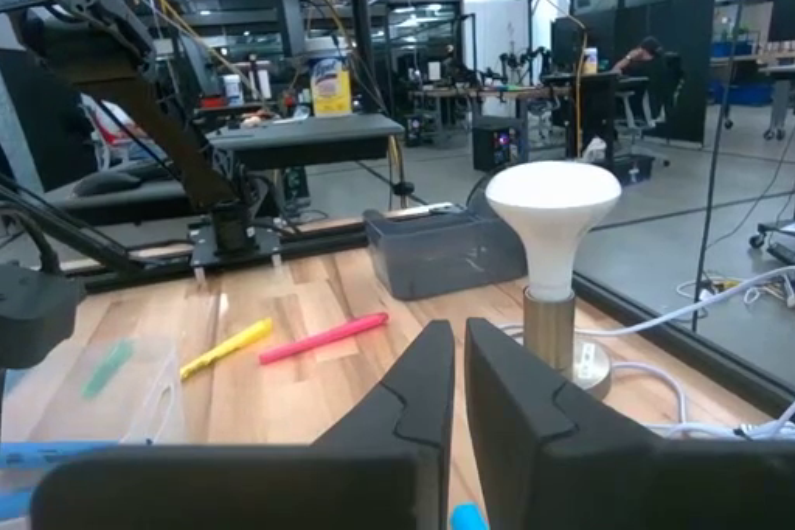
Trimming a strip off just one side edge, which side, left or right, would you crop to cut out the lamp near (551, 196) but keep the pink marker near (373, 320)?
right
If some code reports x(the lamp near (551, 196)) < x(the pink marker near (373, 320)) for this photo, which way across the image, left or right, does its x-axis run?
left
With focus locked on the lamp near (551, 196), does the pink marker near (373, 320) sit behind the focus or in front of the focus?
behind the focus
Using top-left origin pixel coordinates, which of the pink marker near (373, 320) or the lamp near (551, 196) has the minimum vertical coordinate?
the lamp
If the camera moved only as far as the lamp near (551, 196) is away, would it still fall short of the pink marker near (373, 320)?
yes
